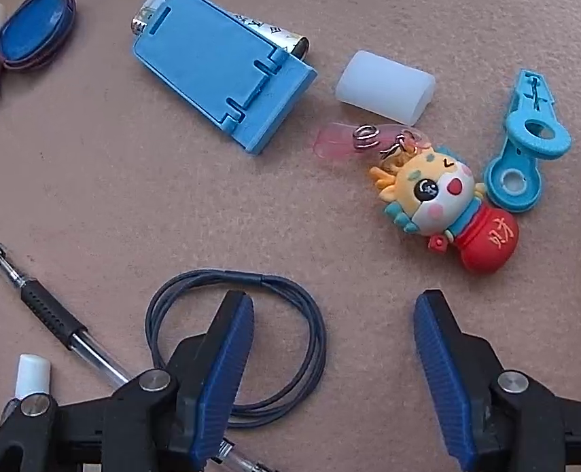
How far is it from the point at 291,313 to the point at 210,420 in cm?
5.1

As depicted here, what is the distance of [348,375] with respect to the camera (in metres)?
0.121

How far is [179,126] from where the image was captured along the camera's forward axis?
0.150 meters

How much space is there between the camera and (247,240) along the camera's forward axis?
0.446 ft

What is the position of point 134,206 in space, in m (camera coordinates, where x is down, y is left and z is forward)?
(-0.010, 0.057, 0.146)

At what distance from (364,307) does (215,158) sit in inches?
2.83

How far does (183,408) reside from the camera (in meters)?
0.082

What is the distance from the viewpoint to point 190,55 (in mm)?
144

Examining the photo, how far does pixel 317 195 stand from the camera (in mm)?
135

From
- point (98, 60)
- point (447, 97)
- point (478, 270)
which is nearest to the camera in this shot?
point (478, 270)

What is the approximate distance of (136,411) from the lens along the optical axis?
3.09 inches

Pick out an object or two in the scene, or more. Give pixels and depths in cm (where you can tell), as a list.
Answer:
- coiled blue cable [304, 327]
- dragon keychain [443, 204]: 11.0 cm

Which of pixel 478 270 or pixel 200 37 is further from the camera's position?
pixel 200 37

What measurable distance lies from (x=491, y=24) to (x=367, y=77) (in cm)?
6.5

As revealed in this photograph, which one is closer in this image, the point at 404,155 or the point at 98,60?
the point at 404,155

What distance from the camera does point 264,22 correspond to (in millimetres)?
157

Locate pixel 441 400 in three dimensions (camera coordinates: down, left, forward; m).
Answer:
(0.039, -0.034, 0.089)

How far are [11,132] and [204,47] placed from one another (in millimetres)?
109
